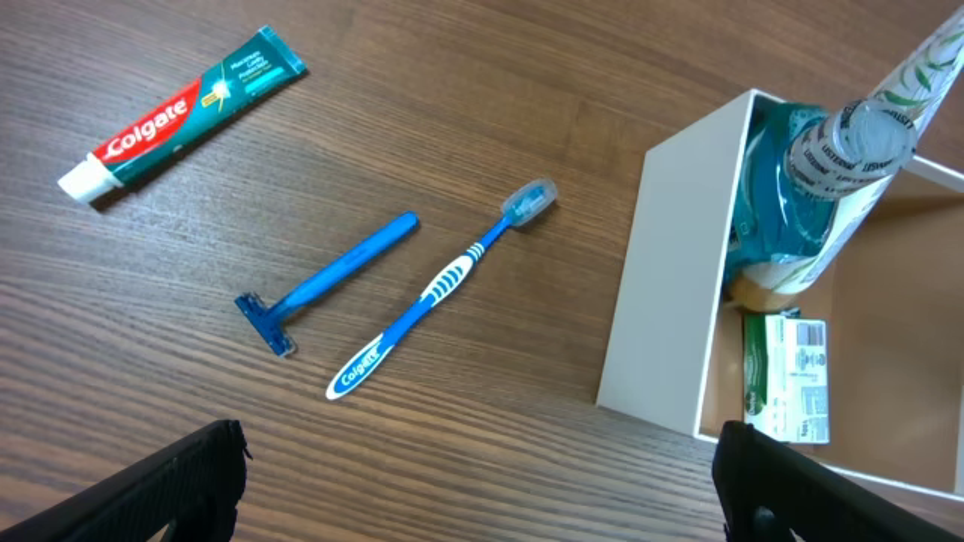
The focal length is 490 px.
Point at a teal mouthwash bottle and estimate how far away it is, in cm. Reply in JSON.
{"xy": [821, 155], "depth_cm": 20.3}
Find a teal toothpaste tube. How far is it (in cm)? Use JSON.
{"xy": [262, 66], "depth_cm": 28.7}
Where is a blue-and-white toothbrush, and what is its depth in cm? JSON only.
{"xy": [533, 197], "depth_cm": 30.9}
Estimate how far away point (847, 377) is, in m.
0.351
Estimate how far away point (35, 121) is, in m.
0.264
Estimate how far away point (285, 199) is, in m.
0.291
